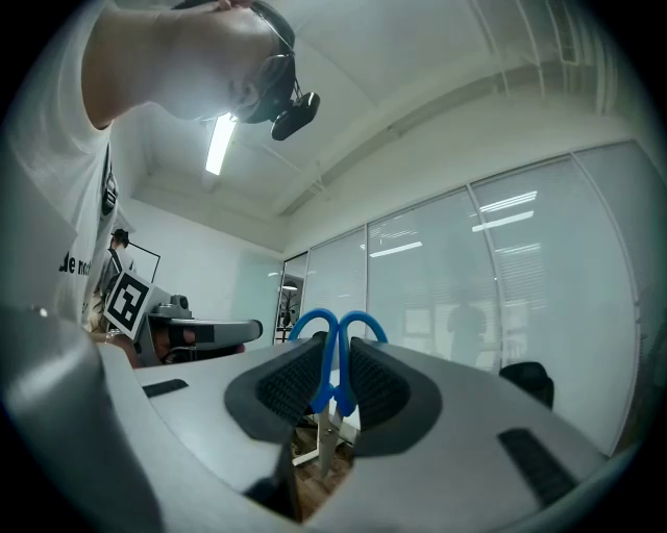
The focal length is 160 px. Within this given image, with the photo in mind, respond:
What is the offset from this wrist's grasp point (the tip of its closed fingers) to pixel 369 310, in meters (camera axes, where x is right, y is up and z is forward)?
(0.331, -0.378, 1.297)

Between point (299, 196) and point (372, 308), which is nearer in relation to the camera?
point (372, 308)

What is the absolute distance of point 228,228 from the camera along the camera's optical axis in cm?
243.2

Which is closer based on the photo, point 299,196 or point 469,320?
point 469,320

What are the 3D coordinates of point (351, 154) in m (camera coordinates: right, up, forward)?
(0.255, 1.600, 2.031)

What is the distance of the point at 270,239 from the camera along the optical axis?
292.7 centimetres

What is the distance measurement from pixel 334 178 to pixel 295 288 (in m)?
1.983

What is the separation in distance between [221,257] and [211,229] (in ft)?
1.681

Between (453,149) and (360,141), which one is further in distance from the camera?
(360,141)

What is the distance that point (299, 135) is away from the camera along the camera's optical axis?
1719mm

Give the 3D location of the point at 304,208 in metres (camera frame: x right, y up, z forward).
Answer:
(-0.567, 1.070, 2.930)

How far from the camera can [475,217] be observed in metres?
0.918

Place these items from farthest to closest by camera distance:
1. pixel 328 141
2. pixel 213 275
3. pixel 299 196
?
pixel 299 196 > pixel 213 275 > pixel 328 141

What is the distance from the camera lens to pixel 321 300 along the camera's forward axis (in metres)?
1.903

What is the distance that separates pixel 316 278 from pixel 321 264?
0.194m

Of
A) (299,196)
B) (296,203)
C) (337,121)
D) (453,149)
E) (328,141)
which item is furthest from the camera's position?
(296,203)

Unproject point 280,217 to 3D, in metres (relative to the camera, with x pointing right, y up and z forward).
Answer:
(-1.123, 0.993, 3.164)

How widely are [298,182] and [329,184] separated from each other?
0.526 meters

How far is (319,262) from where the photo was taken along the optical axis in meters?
2.142

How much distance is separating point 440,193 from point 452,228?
1.177ft

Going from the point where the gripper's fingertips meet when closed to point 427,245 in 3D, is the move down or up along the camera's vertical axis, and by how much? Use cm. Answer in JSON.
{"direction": "up", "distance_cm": 20.6}

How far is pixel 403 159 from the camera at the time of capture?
153.2cm

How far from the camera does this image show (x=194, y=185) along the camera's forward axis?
81.49 inches

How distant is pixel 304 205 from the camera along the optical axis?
9.743ft

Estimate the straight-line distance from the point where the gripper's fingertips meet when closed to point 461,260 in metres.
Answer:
1.244

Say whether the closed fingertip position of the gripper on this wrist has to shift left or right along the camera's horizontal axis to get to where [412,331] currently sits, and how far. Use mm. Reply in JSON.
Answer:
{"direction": "right", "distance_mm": 599}

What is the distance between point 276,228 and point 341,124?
2.188 metres
